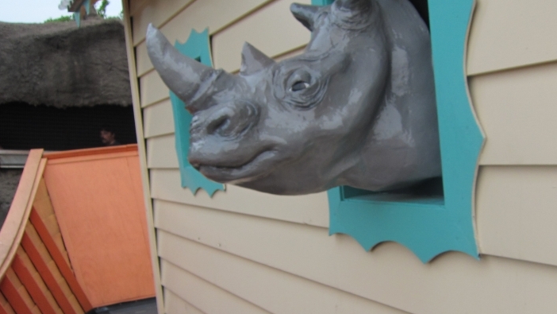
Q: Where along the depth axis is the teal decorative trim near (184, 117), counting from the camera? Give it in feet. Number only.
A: 13.0
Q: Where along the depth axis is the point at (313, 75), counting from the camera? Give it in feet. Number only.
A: 5.9
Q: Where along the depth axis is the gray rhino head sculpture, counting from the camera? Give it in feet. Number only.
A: 5.9
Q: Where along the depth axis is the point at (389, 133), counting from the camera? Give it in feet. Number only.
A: 6.5
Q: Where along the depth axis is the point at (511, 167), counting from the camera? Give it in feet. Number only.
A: 6.0
